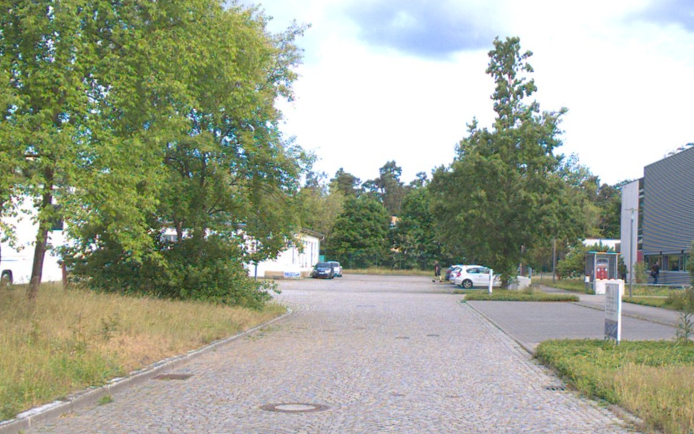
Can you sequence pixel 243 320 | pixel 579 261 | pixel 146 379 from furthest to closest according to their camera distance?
pixel 579 261
pixel 243 320
pixel 146 379

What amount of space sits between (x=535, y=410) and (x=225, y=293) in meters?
16.7

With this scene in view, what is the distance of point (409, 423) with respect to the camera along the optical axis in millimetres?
9809

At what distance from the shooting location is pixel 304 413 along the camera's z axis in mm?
10686

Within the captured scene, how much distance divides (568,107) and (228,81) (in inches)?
1526

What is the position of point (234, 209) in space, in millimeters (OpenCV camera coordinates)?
(-3215, -202, 28813)

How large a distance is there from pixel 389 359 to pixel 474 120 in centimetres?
3959

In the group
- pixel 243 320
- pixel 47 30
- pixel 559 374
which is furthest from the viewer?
pixel 243 320

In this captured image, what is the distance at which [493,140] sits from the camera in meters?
56.6

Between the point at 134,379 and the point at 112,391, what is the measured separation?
0.93 metres

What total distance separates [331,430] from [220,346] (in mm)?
9530

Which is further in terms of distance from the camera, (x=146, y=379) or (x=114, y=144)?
(x=114, y=144)

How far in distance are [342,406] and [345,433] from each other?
1.90 m

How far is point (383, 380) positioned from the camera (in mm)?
13718

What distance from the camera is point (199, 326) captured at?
20261 mm

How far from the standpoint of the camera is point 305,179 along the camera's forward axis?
85.5 feet

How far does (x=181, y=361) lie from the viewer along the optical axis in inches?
617

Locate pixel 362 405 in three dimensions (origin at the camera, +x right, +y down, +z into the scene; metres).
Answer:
(0.18, 2.05, 11.23)

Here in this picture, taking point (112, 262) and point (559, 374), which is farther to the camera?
point (112, 262)

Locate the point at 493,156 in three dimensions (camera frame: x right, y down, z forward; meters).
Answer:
(7.92, -3.12, 53.15)

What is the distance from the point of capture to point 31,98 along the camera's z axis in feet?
65.4

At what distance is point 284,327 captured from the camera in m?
25.0

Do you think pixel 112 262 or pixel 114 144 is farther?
pixel 112 262
